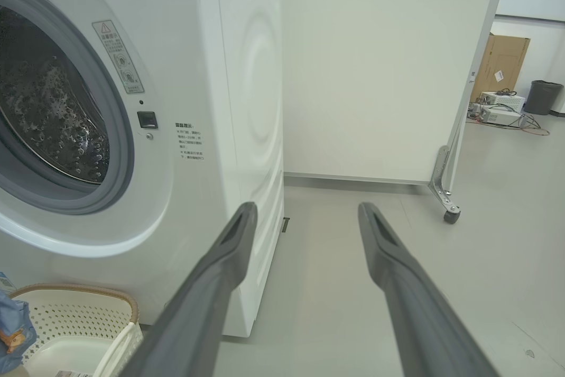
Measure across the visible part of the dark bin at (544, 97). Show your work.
Real span ≈ 29.1 cm
Edge pixels: (529, 93), (554, 101)
Apparent span = √((554 − 529)² + (101 − 93)²) = 26 px
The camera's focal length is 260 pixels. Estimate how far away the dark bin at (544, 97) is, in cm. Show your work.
Depth = focal length × real span ÷ apparent span = 260 × 29.1 ÷ 26 = 291.0 cm
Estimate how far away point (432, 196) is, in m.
1.062
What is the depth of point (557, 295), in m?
0.618
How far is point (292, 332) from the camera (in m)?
0.552
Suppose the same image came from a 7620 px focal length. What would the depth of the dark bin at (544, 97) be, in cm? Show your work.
Depth = focal length × real span ÷ apparent span = 7620 × 29.1 ÷ 26 = 8528.5 cm
